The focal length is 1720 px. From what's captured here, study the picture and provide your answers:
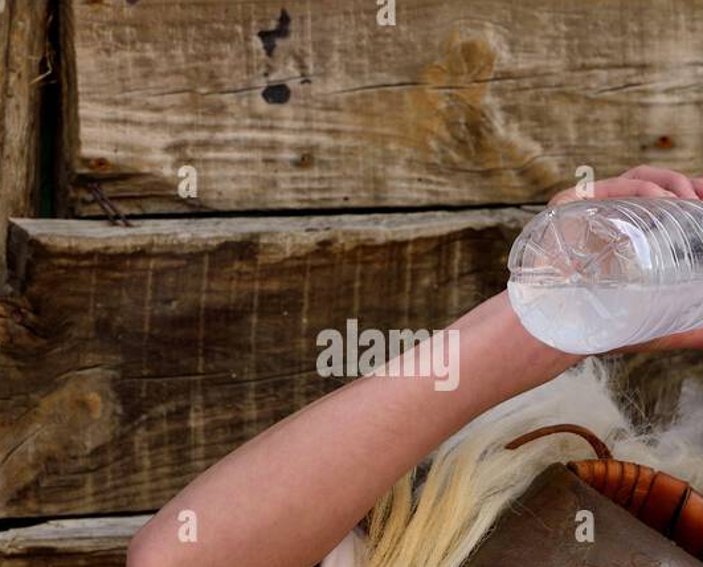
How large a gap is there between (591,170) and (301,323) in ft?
1.50

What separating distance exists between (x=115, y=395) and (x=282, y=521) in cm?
46

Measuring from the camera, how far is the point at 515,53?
2.32m

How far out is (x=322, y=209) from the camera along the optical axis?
2.28m

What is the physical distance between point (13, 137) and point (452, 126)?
57 centimetres

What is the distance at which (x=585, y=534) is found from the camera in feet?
5.97

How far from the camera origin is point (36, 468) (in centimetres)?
217

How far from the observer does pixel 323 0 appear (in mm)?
2243

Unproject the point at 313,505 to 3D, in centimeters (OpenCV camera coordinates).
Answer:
(-4, 23, 180)

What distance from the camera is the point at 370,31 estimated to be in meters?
2.26

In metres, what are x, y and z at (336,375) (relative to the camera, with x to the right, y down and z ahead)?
(-0.02, 0.12, 2.25)

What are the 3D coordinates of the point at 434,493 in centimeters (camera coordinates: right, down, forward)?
(9, 24, 193)

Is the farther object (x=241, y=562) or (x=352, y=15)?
(x=352, y=15)

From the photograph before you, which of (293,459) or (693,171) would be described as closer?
(293,459)

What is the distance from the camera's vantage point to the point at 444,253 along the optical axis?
2.30 metres

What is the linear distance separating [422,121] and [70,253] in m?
0.51

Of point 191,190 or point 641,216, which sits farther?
point 191,190

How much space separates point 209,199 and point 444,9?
397 millimetres

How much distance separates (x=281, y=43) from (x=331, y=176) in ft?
0.60

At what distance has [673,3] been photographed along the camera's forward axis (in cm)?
239

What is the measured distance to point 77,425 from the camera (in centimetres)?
218
